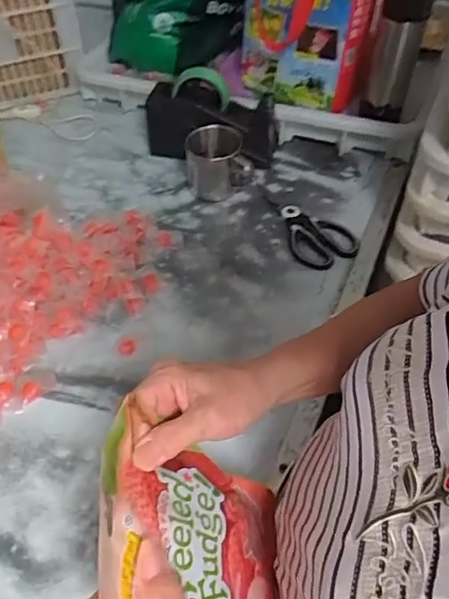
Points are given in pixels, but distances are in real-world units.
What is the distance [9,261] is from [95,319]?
15.1cm

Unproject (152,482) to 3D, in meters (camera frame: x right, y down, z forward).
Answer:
(-0.047, 0.119, 0.340)

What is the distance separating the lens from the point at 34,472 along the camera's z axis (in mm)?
535

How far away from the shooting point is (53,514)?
50.7cm

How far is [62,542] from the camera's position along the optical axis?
0.490m

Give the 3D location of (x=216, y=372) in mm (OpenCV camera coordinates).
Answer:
(-6, 51, 372)

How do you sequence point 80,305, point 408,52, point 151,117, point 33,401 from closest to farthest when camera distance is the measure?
point 33,401, point 80,305, point 408,52, point 151,117

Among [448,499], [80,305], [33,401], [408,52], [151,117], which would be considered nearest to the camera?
[448,499]

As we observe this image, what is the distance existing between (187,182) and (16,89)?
426 millimetres

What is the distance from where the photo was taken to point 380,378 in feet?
1.087

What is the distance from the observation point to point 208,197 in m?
0.830

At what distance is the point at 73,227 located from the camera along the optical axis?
762 mm

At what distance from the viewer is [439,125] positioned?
2.332 feet

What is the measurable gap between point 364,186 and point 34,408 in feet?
1.884

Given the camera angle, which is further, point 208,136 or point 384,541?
point 208,136

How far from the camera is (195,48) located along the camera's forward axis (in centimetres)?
99.5

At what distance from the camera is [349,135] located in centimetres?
86.4

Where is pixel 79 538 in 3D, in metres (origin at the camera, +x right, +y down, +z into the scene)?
(-0.140, 0.230, 0.494)

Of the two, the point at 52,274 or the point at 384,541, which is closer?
the point at 384,541

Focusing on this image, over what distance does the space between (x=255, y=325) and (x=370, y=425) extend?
0.348 metres

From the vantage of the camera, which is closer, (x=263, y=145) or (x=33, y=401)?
(x=33, y=401)

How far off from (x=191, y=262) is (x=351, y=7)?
406 mm

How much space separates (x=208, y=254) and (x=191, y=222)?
0.236 feet
